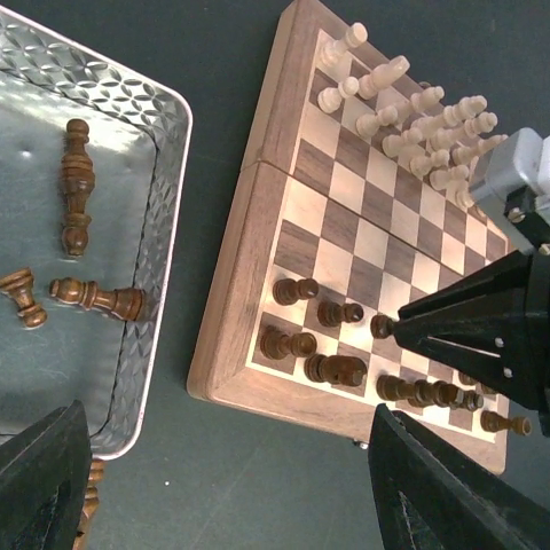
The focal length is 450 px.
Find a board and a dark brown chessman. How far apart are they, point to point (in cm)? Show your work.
Board: pixel (335, 212), depth ≈ 29.8 cm
Dark brown chessman: pixel (124, 303), depth ≈ 22.0 cm
Gap in the image plane ≈ 13.3 cm
Depth gap = 29.8 - 22.0 = 7.8 cm
Total distance = sqrt(gap in the image plane^2 + depth gap^2) = sqrt(13.3^2 + 7.8^2) = 15.4 cm
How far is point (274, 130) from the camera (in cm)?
28.0
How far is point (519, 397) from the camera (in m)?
0.223
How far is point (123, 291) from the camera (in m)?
0.223
